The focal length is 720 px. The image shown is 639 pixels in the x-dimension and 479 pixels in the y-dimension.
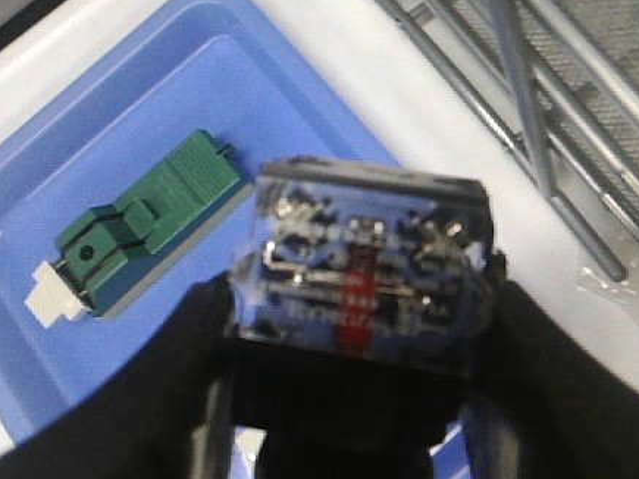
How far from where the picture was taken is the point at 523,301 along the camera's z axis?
0.108 m

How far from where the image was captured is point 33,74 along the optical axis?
479 mm

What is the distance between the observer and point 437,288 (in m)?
0.102

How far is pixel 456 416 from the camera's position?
106mm

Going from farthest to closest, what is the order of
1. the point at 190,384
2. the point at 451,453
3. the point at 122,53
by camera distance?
the point at 122,53 → the point at 451,453 → the point at 190,384

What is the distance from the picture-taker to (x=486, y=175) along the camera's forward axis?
16.31 inches

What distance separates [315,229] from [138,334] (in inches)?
13.98

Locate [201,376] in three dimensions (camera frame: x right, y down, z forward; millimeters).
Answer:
(-15, 17, 94)

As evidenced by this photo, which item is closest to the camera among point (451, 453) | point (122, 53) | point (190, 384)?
point (190, 384)

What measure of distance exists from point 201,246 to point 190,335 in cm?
33.6

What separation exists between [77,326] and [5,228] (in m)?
0.080

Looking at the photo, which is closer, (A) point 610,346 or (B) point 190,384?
(B) point 190,384

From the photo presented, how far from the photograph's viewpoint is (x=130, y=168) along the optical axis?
0.451m

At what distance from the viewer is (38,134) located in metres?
0.440

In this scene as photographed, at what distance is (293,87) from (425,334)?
0.335 metres

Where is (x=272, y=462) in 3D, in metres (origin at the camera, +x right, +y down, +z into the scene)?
(-0.007, 0.033, 0.113)

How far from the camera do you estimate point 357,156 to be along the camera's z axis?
0.399 m

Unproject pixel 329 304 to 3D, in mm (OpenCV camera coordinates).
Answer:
(2, 9, 104)

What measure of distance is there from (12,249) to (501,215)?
0.986 ft

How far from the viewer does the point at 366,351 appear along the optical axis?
0.342 feet

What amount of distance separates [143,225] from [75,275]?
46 millimetres

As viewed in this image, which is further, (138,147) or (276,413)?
(138,147)

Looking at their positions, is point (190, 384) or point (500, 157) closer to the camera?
point (190, 384)
